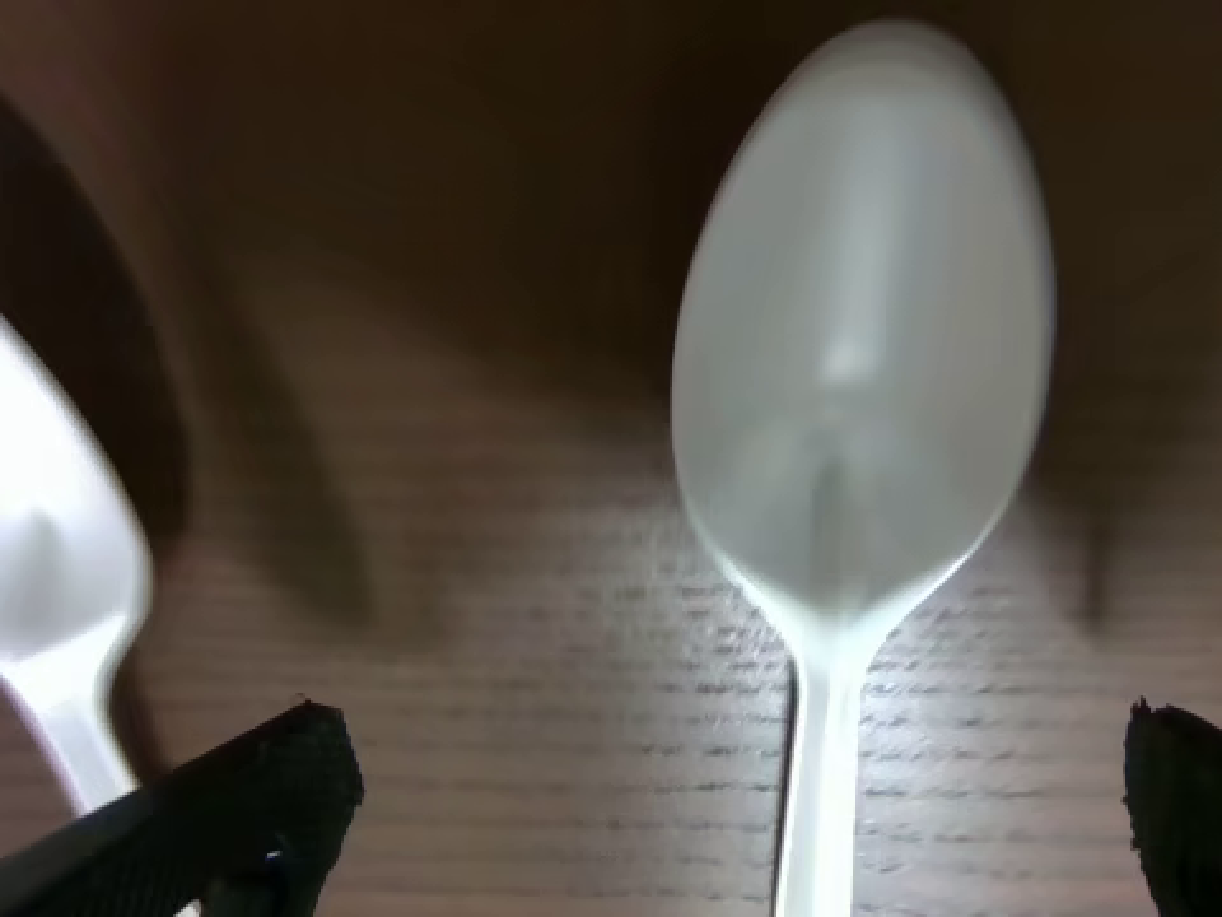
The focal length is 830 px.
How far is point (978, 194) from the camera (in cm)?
7.5
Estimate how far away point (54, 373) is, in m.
0.09
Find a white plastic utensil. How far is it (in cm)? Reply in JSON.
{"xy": [861, 360], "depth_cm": 8.1}
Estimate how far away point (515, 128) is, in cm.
8.4
